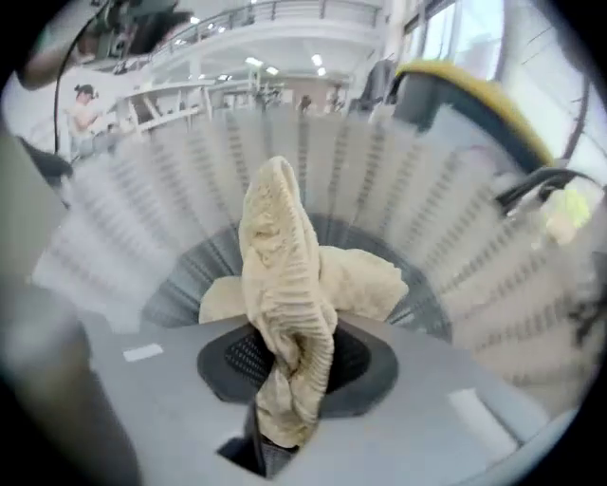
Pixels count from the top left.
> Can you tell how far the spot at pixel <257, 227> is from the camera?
9.2 cm or so.
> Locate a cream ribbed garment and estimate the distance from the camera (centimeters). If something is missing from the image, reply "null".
<285, 275>, 7.4 cm
